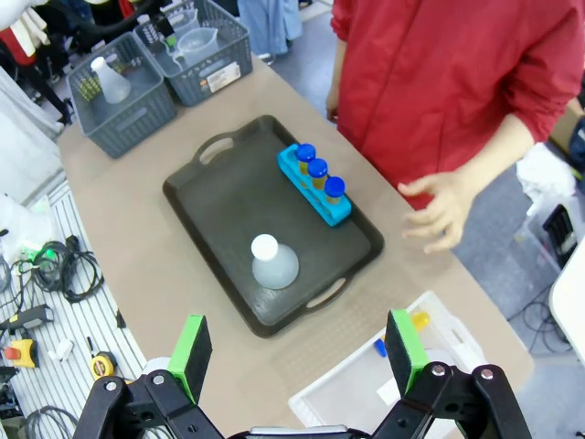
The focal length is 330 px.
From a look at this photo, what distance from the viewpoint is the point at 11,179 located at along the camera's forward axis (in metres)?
1.49

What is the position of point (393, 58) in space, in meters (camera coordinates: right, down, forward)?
(0.171, -0.285, 0.501)

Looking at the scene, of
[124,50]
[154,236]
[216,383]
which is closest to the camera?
[216,383]

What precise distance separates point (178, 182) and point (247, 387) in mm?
435

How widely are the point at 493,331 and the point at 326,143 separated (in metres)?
0.51

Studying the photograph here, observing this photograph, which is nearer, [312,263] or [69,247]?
[312,263]

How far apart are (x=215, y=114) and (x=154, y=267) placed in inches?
14.96

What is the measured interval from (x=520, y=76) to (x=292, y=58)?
1.86 m

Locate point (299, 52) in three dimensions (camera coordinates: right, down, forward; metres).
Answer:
(0.040, -1.160, 2.032)

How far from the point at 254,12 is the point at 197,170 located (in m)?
1.42

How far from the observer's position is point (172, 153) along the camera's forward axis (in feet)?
2.37

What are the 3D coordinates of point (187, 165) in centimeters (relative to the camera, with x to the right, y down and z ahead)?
(-22.4, -12.6, 67.6)

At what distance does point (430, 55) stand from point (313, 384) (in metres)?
0.55

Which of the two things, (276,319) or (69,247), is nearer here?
(276,319)

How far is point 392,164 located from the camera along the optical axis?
681mm

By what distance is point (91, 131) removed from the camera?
0.68 m

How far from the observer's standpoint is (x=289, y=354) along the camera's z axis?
1.818 ft

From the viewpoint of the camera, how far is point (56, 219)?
2.762 feet

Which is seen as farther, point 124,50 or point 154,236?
point 124,50

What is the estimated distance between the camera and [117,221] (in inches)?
26.42

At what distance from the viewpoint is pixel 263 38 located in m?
1.77

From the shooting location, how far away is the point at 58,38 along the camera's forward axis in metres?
1.92

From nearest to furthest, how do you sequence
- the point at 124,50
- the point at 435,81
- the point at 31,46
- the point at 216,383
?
the point at 435,81 < the point at 216,383 < the point at 124,50 < the point at 31,46
